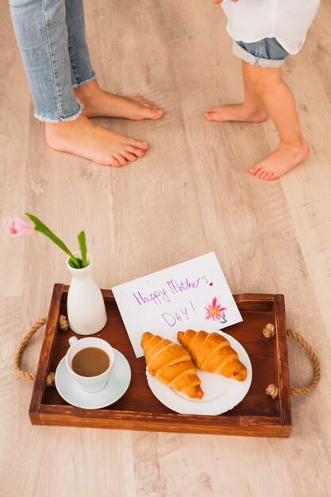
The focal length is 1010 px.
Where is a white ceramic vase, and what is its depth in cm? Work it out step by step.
Location: (85, 301)
Opposite edges: (78, 252), (89, 334)
Size in pixels = sqrt((89 - 78)^2 + (334 - 252)^2) = 83 px
Physical size ≈ 14.5 cm
Depth = focal length * physical size / size in pixels = 1010 * 14.5 / 83 = 176.4 cm
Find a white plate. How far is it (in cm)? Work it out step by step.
Location: (210, 387)
Opposite edges: (163, 403), (252, 375)
Size in pixels = sqrt((252 - 163)^2 + (403 - 375)^2) = 93 px
Physical size ≈ 15.8 cm
Depth = focal length * physical size / size in pixels = 1010 * 15.8 / 93 = 171.6 cm
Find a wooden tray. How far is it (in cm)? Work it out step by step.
Location: (141, 395)
Opposite edges: (34, 383), (286, 374)
Size in pixels = sqrt((286 - 34)^2 + (383 - 374)^2) = 252 px
Physical size ≈ 43.0 cm
Depth = focal length * physical size / size in pixels = 1010 * 43.0 / 252 = 172.3 cm
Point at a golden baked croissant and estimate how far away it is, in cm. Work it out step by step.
Location: (213, 353)
Opposite edges: (178, 331), (246, 375)
Size in pixels = sqrt((246 - 178)^2 + (375 - 331)^2) = 81 px
Physical size ≈ 13.8 cm
Depth = focal length * physical size / size in pixels = 1010 * 13.8 / 81 = 172.1 cm
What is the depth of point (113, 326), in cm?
182.7
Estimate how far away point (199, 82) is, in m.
2.41
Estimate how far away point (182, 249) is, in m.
2.02
